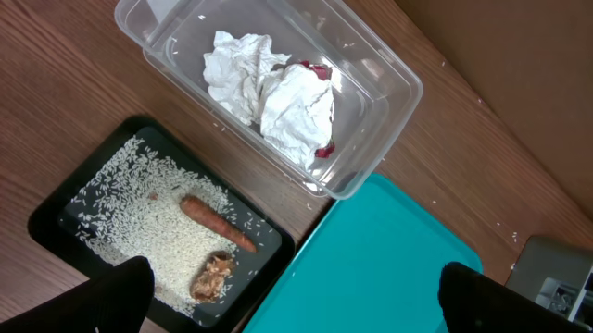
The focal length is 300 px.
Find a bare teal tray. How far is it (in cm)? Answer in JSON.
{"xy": [357, 286], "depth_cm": 46.8}
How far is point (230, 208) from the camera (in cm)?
41.6
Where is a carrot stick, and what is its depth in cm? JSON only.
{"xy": [196, 209], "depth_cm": 38.4}
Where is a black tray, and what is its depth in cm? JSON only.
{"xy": [54, 222], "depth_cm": 36.3}
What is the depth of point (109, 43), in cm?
37.8
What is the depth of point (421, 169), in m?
0.496
